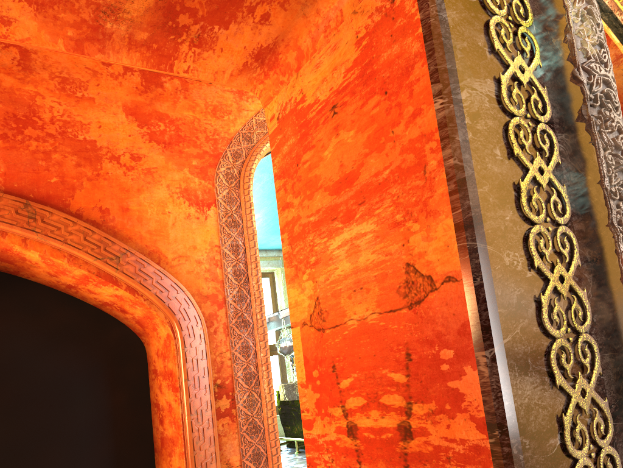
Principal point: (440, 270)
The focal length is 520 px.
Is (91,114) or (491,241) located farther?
(91,114)

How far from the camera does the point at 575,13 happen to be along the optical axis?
1.80 m

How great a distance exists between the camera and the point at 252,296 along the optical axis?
4.19 meters

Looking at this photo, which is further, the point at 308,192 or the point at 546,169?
the point at 308,192

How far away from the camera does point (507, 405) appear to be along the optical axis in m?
1.34

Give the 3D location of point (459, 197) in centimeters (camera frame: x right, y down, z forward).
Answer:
(6, -20, 141)

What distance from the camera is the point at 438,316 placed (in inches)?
58.0

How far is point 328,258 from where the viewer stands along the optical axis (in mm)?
1929

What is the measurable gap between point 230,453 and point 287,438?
19.7ft

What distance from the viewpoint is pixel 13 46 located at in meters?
3.52

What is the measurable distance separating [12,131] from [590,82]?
373 centimetres

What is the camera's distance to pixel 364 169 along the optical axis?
1737 mm

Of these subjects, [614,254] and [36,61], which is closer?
[614,254]

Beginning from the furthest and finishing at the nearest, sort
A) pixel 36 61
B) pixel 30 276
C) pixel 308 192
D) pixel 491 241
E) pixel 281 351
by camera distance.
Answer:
1. pixel 281 351
2. pixel 30 276
3. pixel 36 61
4. pixel 308 192
5. pixel 491 241

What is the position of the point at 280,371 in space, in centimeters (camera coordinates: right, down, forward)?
(-370, 239, 1240)

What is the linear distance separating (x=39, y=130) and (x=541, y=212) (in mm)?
3675

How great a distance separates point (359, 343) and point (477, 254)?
2.03ft

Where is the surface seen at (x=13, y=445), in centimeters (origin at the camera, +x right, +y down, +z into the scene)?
(-301, 124, 371)

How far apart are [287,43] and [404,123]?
0.78 metres

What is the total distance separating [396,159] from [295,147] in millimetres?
688

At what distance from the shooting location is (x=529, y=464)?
4.39 ft

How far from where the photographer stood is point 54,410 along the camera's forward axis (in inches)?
154

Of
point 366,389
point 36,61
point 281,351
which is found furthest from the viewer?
point 281,351
